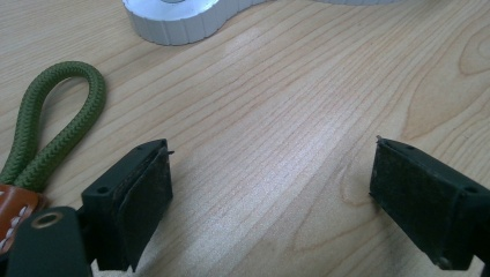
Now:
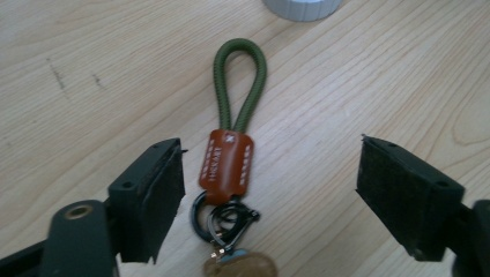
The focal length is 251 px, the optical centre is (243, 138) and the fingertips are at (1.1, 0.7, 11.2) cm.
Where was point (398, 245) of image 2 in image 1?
out of view
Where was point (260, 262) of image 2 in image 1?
out of view
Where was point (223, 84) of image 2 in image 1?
[30, 119]
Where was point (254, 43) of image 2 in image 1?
[95, 67]
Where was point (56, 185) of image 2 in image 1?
out of view
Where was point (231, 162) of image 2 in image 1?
out of view
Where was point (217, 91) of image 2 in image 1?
[17, 127]
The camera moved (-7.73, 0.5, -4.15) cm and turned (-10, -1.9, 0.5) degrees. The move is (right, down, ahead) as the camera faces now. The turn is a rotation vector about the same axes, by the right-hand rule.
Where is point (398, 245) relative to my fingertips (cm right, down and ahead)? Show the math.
Match in image 1: out of view, so can't triangulate
Depth ~ 12.3 cm
Right of the camera = (x - centre x) * depth / focal length = (398 - 243) * 12.3 / 251 = 7.6 cm
Down from the camera = (y - centre y) * depth / focal length = (245 - 138) * 12.3 / 251 = 5.2 cm
Offset = (right, down, depth) - fingertips = (7.6, 5.2, 12.3) - (1.1, 0.7, 11.2) = (6.5, 4.5, 1.1) cm
Would closing now pinch that exact spot? no
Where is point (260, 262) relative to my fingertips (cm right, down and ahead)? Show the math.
Match in image 1: out of view, so can't triangulate
Depth ~ 11.9 cm
Right of the camera = (x - centre x) * depth / focal length = (260 - 243) * 11.9 / 251 = 0.8 cm
Down from the camera = (y - centre y) * depth / focal length = (262 - 138) * 11.9 / 251 = 5.9 cm
Offset = (right, down, depth) - fingertips = (0.8, 5.9, 11.9) - (1.1, 0.7, 11.2) = (-0.3, 5.2, 0.7) cm
Would closing now pinch that exact spot? no
